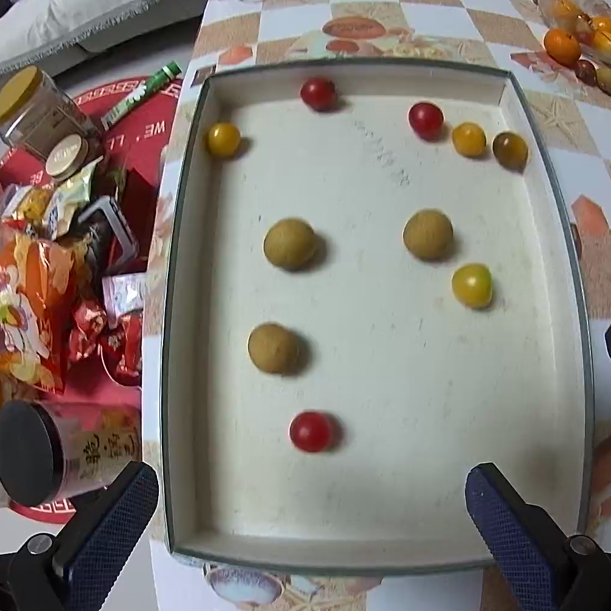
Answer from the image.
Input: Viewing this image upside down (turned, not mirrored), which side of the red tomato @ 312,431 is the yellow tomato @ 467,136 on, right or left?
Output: left
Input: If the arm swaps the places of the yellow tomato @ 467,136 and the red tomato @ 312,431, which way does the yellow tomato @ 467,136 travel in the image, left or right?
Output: left
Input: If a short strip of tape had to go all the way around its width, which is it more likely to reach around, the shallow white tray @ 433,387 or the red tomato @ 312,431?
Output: the red tomato
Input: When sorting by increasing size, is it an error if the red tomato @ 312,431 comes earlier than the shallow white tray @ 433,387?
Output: no
